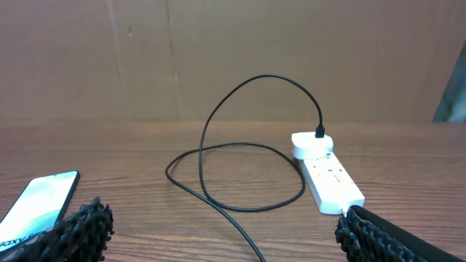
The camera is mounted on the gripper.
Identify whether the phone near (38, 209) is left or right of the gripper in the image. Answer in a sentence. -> From the hand's current position, the phone near (38, 209) is to the left.
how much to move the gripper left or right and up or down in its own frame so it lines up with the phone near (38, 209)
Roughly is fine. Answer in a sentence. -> To line the gripper up with the phone near (38, 209) in its own frame, it should move 28 centimeters left and 18 centimeters down.
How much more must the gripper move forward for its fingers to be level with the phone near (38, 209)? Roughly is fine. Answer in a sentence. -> In the pointing direction, the distance still to close between the jaws and the phone near (38, 209) is 19 centimeters.
